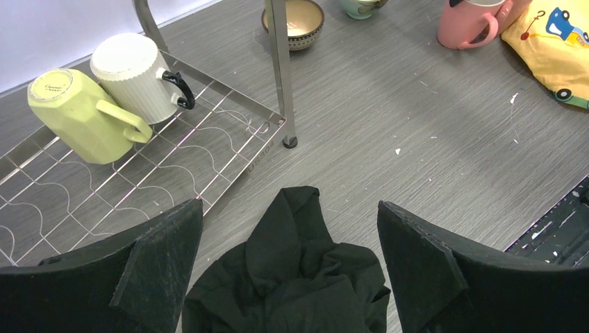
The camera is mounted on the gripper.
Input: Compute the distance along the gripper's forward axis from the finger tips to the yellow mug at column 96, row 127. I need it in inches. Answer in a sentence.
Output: For the fingertips to be even with the yellow mug at column 96, row 127, the arm must advance 7.5 in.
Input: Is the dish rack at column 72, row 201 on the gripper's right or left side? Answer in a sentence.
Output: In this image, the dish rack at column 72, row 201 sits on the gripper's left.
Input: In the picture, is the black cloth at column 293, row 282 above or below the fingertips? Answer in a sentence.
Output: In the picture, the black cloth at column 293, row 282 is below the fingertips.
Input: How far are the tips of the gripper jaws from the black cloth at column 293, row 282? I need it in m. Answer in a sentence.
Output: The black cloth at column 293, row 282 is located 0.177 m from the end effector's fingertips.
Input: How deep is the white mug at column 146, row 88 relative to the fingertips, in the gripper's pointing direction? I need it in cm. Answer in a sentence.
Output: The along-axis distance from the fingertips to the white mug at column 146, row 88 works out to 24.8 cm.
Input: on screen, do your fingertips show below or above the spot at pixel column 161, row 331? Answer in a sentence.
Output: In the picture, the fingertips are above the spot at pixel column 161, row 331.
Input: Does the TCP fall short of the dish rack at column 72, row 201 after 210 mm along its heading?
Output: No
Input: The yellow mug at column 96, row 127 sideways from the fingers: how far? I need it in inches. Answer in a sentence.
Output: The left-right offset of the yellow mug at column 96, row 127 with respect to the end effector is 9.5 in to the left.
